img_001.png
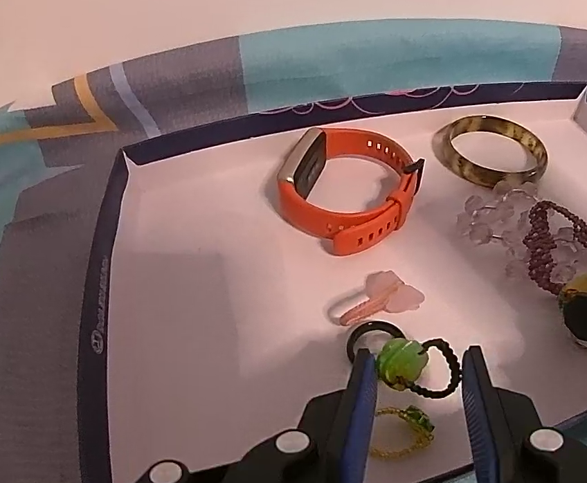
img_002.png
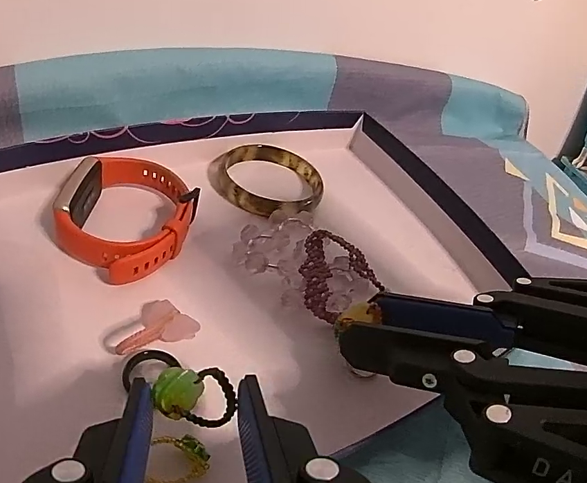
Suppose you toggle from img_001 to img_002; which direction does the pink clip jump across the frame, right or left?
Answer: left
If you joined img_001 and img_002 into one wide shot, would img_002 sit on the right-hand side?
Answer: yes
